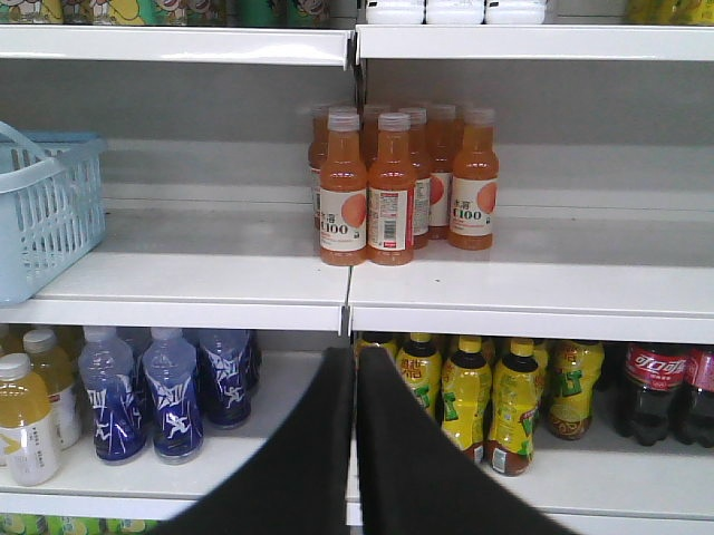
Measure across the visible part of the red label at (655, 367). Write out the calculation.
Actual size ≈ 5.3 cm
Edges: (651, 388), (658, 354)
Size in pixels = √((658 − 651)² + (388 − 354)²) = 35 px
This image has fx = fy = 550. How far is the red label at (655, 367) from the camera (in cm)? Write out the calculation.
Depth = focal length × actual size / size in pixels = 550 × 5.3 / 35 = 83.3 cm
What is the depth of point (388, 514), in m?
0.06
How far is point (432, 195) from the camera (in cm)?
80.2
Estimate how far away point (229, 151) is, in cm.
93.0
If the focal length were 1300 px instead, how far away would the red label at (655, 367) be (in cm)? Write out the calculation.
Depth = focal length × actual size / size in pixels = 1300 × 5.3 / 35 = 196.9 cm
